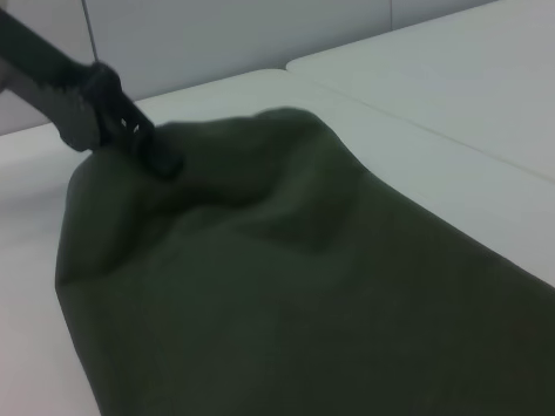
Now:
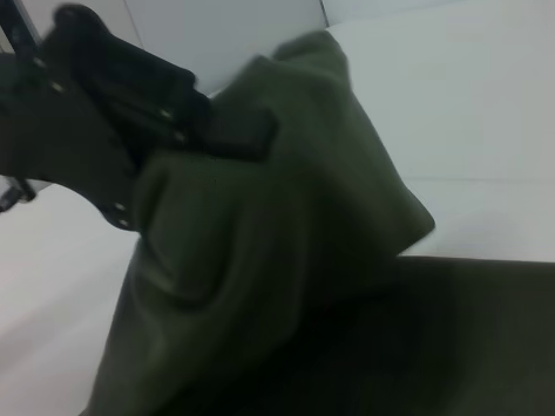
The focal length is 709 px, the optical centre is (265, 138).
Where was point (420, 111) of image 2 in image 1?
out of view
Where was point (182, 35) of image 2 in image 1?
out of view
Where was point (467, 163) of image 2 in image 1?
out of view
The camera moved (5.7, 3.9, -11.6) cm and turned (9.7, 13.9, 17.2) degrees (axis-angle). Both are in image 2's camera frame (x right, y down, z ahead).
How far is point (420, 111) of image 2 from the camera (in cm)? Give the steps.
In image 1: out of view, so can't triangulate
Depth by eye ≈ 69.2 cm
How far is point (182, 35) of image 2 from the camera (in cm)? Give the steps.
In image 1: out of view, so can't triangulate
Depth by eye ≈ 107.5 cm
